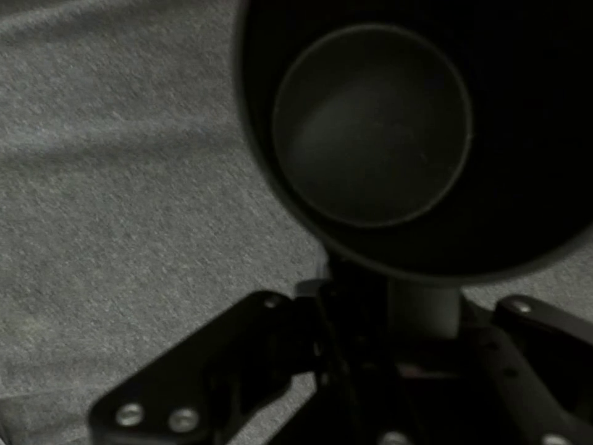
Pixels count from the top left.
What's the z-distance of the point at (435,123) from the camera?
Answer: 161 mm.
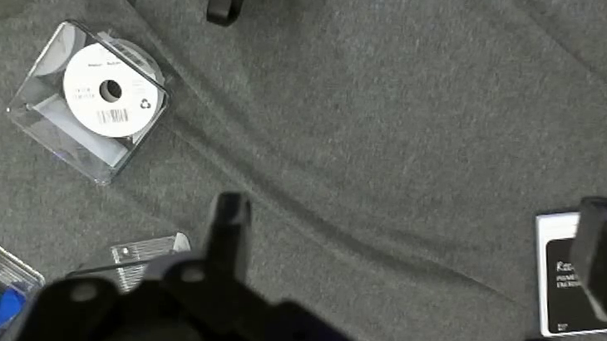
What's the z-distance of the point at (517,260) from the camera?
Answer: 582 mm.
